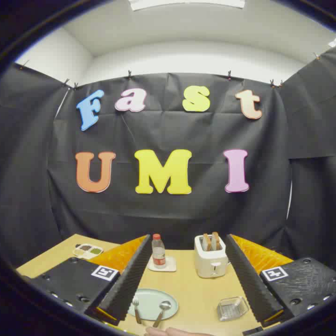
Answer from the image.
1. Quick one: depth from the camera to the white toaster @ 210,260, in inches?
17.1
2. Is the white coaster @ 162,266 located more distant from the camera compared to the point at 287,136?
no
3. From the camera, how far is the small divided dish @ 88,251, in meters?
0.622
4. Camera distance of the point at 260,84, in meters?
0.890
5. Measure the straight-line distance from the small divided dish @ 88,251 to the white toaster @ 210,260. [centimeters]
66.1
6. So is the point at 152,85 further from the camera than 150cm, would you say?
no
